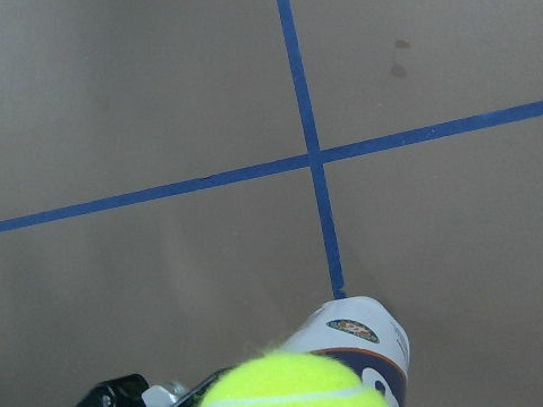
* **deeper object, the surface at (104, 311) vs the surface at (532, 274):** surface at (104, 311)
* **estimated depth of the surface at (26, 200) (millimeters):** 488
* **the surface at (201, 321) camera range (millimeters):** 435
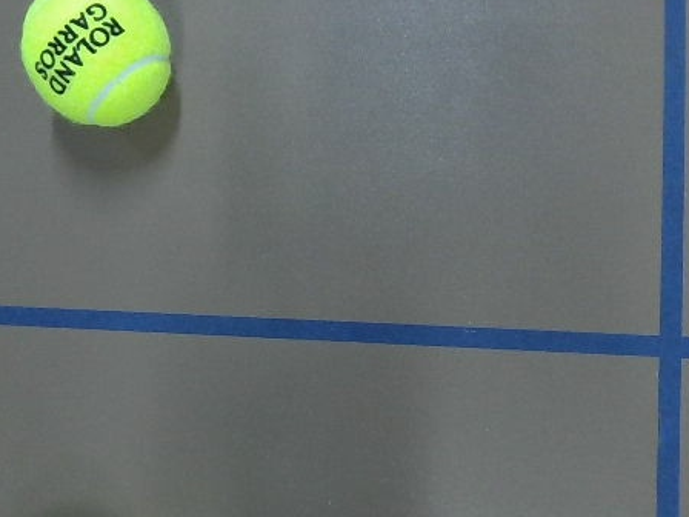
* **estimated depth of the surface at (102, 397) (millimeters):** 358
* **the surface at (309, 211) camera range (millimeters):** 361
